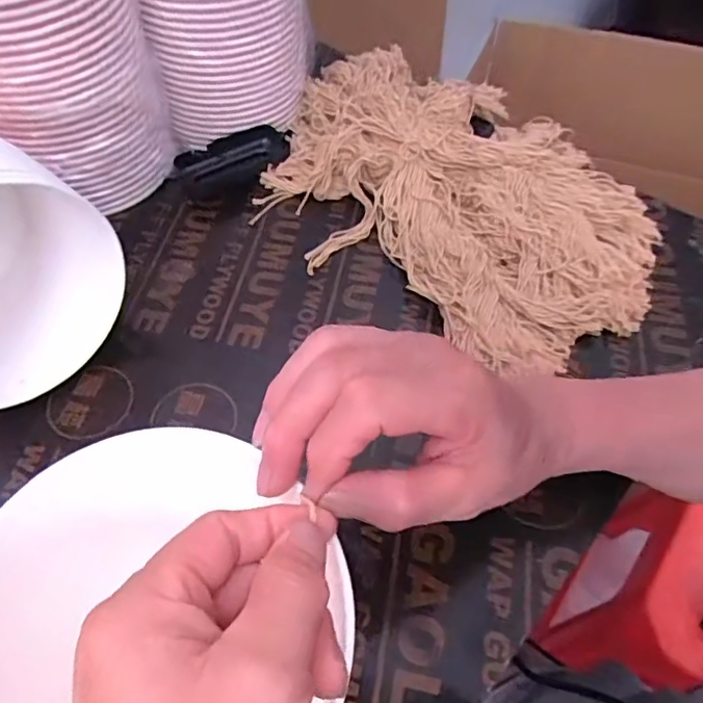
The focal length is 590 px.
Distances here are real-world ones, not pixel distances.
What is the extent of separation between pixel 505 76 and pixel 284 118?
0.64m

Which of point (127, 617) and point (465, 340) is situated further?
point (465, 340)

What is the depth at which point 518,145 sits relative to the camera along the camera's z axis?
55.9 centimetres

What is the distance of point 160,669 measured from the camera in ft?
0.52

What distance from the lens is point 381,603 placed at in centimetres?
36.1

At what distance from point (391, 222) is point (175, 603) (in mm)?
408

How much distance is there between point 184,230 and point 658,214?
43.6cm

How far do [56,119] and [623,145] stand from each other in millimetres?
976

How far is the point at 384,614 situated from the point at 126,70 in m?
0.47

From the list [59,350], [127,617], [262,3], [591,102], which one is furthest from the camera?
[591,102]

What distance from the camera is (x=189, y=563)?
0.19 m

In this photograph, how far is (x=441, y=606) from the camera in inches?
14.26

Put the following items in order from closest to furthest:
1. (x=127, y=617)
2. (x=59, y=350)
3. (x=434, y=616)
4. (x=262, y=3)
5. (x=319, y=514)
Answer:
(x=127, y=617) < (x=319, y=514) < (x=434, y=616) < (x=59, y=350) < (x=262, y=3)

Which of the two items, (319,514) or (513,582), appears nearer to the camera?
(319,514)

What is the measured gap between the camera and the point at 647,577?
2.462 feet

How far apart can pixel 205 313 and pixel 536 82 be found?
84.3cm

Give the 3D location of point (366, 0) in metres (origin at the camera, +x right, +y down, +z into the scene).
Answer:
(0.034, -0.817, 1.376)

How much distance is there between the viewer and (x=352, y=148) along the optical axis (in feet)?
1.78

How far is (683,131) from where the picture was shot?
1.04m

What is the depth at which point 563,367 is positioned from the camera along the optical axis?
45.9cm

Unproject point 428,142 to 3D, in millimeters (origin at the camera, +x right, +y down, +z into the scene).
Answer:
(69, -186, 530)

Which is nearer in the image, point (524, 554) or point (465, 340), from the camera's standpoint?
point (524, 554)

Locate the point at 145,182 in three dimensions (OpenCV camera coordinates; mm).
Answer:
(-199, -163, 559)
